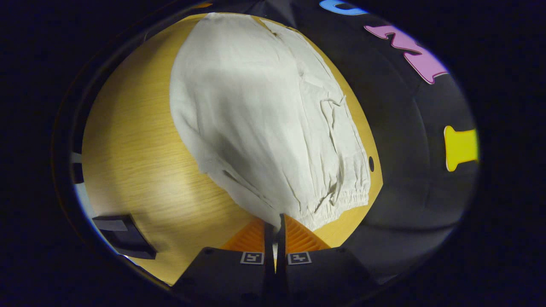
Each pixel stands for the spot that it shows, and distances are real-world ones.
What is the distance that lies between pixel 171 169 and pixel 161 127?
0.160 ft

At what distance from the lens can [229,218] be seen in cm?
12.0

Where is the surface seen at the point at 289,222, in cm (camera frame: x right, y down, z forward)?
(1.5, 7.1, 11.6)

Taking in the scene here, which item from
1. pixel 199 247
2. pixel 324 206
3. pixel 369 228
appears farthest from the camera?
pixel 369 228

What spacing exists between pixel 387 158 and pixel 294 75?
52.3 centimetres

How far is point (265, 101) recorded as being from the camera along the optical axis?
15.9cm

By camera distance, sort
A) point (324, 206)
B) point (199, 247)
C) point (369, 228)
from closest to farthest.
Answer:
point (199, 247) → point (324, 206) → point (369, 228)

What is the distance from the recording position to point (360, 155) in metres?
0.284

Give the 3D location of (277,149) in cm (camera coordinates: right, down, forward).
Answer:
(0.4, -0.9, 15.5)

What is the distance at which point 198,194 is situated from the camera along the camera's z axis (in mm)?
110

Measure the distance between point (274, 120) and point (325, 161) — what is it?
0.107 m

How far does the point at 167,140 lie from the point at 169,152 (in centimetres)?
1.5

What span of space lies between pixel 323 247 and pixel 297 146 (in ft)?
0.448

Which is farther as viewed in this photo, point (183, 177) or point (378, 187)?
point (378, 187)

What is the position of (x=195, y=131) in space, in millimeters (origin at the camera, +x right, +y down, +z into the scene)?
(-75, -27, 112)

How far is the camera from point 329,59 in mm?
456

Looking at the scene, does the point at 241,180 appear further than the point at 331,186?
No

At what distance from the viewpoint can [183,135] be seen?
0.107m

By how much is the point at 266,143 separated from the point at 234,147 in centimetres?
3.6

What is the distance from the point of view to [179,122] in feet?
0.345

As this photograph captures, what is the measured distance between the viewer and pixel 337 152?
8.93 inches

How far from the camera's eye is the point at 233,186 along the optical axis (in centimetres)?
12.2

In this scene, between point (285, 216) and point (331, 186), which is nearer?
point (285, 216)
